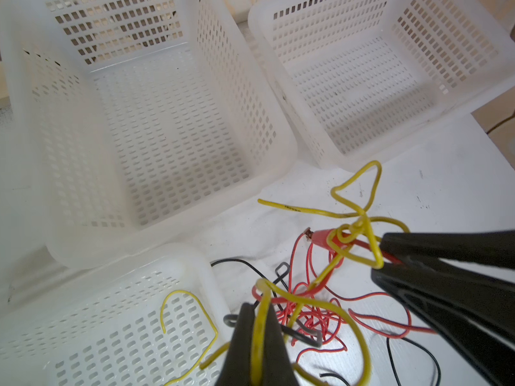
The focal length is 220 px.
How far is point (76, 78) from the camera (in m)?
0.34
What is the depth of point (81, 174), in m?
0.26
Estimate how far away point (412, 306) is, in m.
0.10
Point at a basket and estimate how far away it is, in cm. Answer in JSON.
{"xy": [149, 115], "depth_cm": 34.8}
